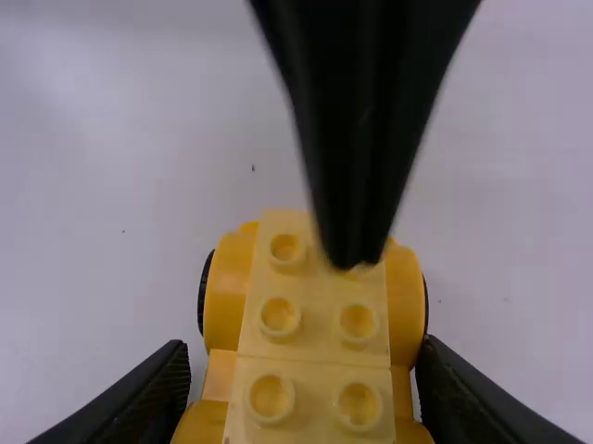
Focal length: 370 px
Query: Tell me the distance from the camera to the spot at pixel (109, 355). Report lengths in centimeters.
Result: I'd say 10.9 cm.
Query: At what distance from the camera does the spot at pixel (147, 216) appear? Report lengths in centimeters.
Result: Somewhere near 13.9 cm.
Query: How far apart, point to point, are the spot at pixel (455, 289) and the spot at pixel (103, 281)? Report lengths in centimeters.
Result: 12.1 cm or so.
